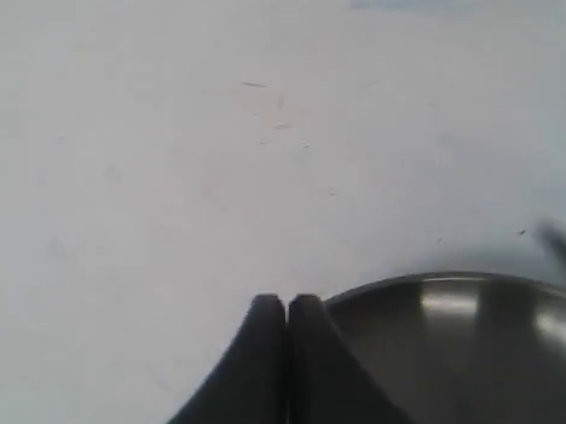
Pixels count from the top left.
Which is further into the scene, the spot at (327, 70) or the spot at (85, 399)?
The spot at (327, 70).

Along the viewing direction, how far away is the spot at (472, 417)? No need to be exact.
249 millimeters.

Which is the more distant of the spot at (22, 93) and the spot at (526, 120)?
The spot at (22, 93).

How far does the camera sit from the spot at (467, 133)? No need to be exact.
323 millimeters.

